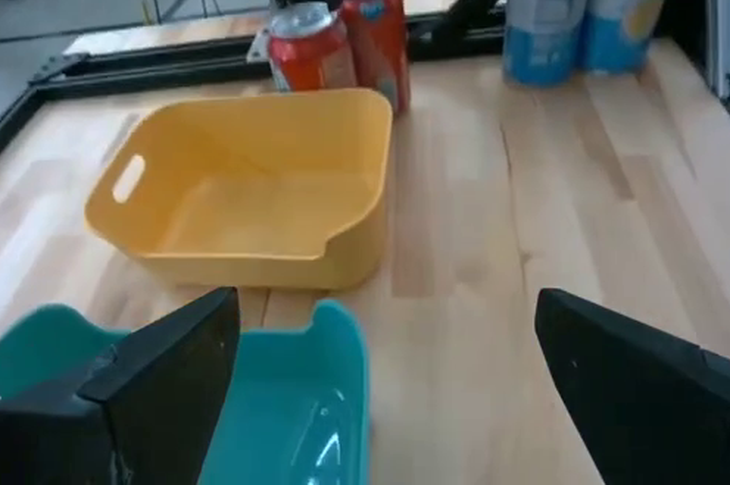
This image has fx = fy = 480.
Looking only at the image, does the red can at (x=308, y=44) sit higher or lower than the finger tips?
higher
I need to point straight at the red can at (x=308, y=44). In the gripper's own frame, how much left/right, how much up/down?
left: 0.040 meters, up: 0.062 meters
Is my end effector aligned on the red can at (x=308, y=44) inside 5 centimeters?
no
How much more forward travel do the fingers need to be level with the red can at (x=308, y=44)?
around 0.282 meters
